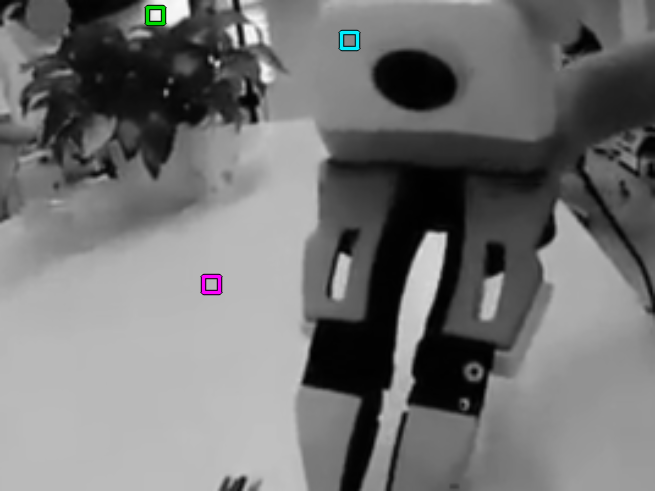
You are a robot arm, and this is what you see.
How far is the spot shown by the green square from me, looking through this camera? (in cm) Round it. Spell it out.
four hundred thirty centimetres

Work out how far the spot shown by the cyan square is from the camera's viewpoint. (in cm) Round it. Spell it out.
thirteen centimetres

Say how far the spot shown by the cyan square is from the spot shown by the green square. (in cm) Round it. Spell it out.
five hundred five centimetres

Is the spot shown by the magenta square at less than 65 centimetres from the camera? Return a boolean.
true

